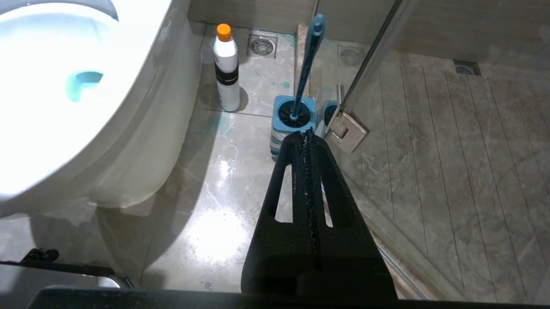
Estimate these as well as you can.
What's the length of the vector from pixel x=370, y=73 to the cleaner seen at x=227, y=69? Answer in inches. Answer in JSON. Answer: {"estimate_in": 16.0}
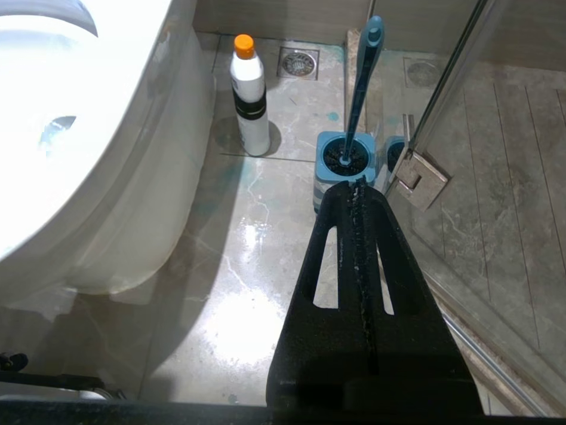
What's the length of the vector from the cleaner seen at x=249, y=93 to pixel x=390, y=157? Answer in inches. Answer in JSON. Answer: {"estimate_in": 11.3}
